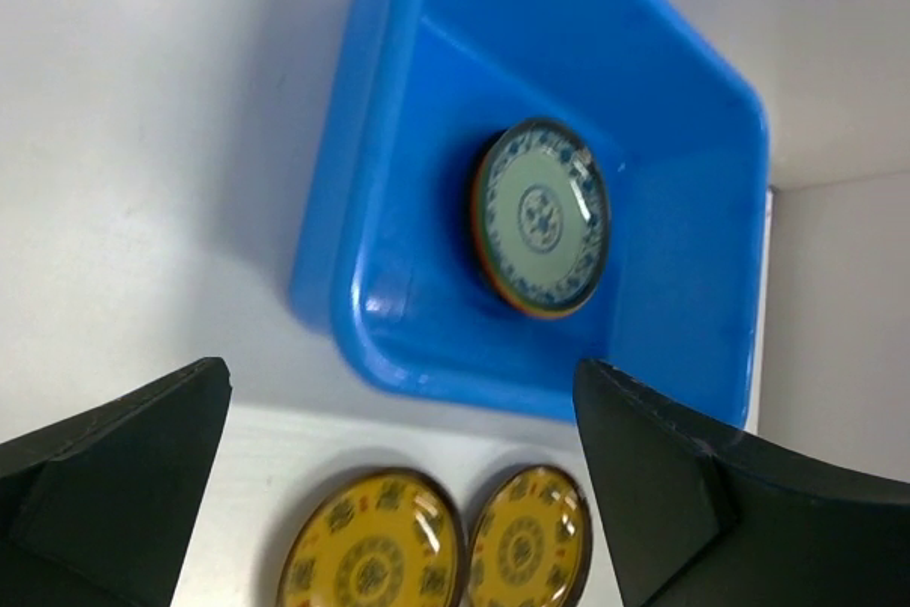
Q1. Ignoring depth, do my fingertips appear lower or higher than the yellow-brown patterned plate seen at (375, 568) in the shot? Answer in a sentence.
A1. The fingertips are higher in the shot.

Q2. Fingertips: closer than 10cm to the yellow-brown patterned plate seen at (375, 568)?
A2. no

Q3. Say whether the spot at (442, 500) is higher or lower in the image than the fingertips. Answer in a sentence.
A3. In the image, the spot at (442, 500) appears lower than the fingertips.

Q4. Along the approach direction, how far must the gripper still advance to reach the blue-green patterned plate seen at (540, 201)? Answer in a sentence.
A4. Ignoring sideways offset, the blue-green patterned plate seen at (540, 201) is ahead of the fingertips along the approach axis by 27.6cm.

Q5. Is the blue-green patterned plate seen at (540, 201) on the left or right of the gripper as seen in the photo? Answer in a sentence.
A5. In this image, the blue-green patterned plate seen at (540, 201) sits on the gripper's right.

